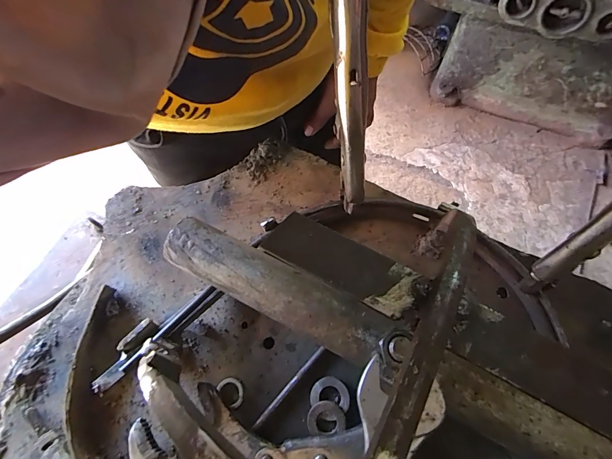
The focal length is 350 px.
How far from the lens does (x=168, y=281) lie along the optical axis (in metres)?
0.253

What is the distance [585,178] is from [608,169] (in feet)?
0.302

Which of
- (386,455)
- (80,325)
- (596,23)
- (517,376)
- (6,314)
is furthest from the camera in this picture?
(596,23)

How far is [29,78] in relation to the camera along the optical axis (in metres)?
0.118

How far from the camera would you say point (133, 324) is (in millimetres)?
243

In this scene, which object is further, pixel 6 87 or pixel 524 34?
pixel 524 34

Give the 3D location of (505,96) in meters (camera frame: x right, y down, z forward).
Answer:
(0.754, -0.503, 1.310)

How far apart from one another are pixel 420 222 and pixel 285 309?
120 mm

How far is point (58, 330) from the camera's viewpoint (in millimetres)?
243

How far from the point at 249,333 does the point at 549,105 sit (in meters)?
1.479

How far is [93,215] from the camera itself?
2.056 ft

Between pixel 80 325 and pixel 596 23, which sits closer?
pixel 80 325

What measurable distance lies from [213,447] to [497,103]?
1.554 m

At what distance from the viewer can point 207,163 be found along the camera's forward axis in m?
0.472

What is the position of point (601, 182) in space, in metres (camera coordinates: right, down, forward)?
(1.012, -0.160, 1.186)

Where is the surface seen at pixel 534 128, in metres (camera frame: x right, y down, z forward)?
(0.861, -0.381, 1.306)

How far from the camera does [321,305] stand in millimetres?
190

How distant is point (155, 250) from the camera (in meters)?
0.263

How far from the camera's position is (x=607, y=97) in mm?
1173

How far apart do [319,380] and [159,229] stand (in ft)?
0.534

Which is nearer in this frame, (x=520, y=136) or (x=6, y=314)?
(x=6, y=314)

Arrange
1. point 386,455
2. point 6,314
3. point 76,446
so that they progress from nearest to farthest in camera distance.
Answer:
point 386,455 < point 76,446 < point 6,314

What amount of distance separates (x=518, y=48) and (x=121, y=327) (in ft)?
4.718
